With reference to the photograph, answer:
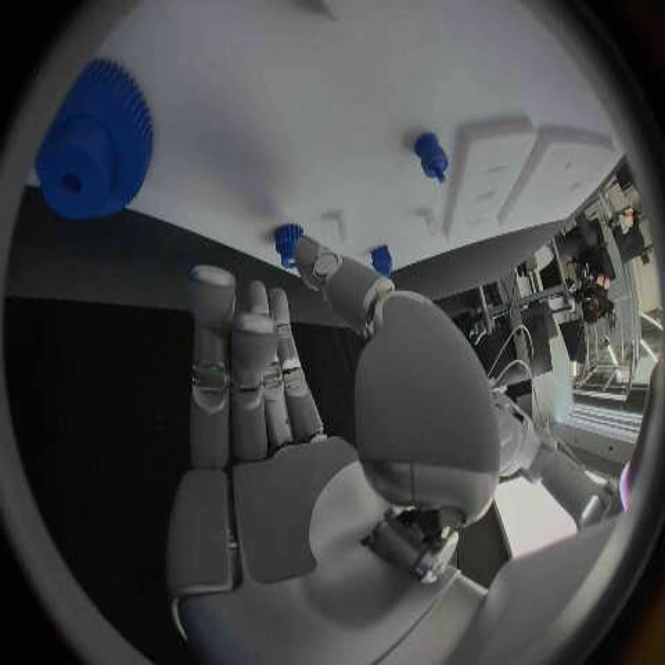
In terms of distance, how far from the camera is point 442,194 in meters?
0.108

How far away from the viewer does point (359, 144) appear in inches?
2.85

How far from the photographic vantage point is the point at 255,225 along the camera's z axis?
4.38 inches

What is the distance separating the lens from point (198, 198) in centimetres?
7.6

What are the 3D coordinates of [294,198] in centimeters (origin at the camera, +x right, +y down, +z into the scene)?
(-2.0, -6.3, 10.0)

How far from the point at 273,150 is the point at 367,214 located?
0.258 ft

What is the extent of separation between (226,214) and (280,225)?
1.46 inches

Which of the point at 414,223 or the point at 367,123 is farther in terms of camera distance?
the point at 414,223

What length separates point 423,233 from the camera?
15.9cm

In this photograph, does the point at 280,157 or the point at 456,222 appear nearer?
the point at 280,157

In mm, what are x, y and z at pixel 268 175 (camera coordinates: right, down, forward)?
(-30, -63, 79)

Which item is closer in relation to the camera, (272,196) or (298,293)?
(272,196)

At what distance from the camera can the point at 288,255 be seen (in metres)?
0.120

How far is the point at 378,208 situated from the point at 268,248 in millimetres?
88

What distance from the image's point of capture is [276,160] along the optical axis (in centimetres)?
7.3

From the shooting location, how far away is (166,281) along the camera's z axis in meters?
0.138

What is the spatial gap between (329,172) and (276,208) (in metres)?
0.037

